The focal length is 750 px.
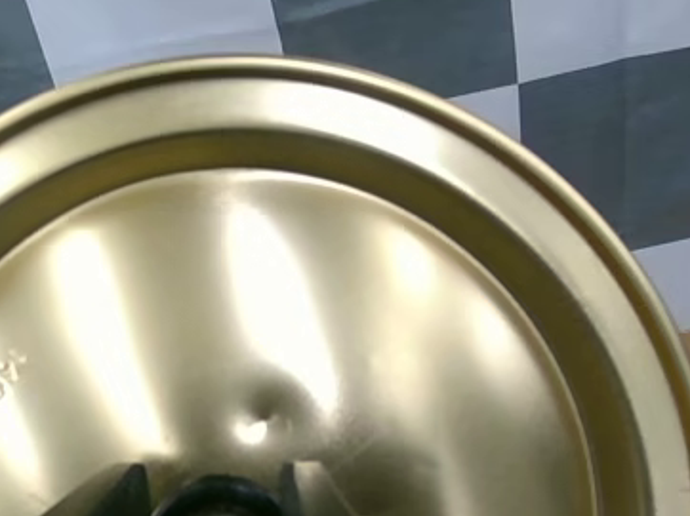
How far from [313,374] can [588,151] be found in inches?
18.50

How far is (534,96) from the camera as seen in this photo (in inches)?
21.40

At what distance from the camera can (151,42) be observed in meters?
0.499

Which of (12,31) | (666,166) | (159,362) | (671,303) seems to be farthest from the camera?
(671,303)

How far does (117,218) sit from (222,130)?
0.028 m

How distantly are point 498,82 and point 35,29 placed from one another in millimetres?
318

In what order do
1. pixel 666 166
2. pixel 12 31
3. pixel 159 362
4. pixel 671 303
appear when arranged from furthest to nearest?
pixel 671 303 → pixel 666 166 → pixel 12 31 → pixel 159 362

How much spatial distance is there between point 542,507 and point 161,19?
0.435 m

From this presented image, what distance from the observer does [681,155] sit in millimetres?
573

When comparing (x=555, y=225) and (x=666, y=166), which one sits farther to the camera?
(x=666, y=166)

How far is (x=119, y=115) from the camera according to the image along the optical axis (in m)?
0.151

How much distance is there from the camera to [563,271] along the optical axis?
0.147m

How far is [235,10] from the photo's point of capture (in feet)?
1.627

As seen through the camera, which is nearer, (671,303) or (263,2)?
(263,2)

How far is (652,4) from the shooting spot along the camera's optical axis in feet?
1.712

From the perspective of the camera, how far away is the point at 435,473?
5.73 inches

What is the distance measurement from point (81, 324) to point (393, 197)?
69mm

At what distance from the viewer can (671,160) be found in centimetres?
57.5

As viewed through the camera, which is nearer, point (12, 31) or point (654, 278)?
point (12, 31)

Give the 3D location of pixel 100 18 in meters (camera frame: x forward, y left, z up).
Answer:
(0.489, 0.162, 0.158)

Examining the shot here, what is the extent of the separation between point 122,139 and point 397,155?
56 mm

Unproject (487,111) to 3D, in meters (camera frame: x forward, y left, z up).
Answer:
(0.544, -0.100, 0.104)

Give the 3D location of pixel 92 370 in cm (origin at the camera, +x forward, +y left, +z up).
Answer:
(14.5, 5.1, -2.3)
